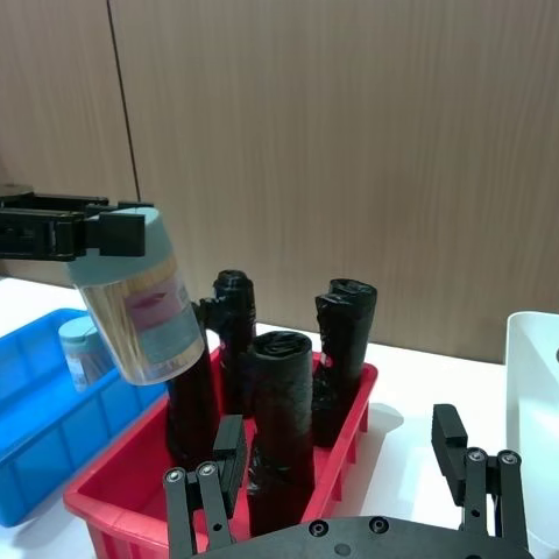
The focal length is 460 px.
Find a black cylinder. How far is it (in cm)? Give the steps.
Location: (280, 355)
Edge pixels: (256, 433), (311, 433)
Span in pixels = 311 - 256 = 55 px
Real span: about 4.2 cm
Distance = focal length * real span / span in pixels = 460 * 4.2 / 55 = 35.1 cm
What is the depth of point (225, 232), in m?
0.670
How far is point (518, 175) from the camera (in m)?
0.516
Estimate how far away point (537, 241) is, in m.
0.537
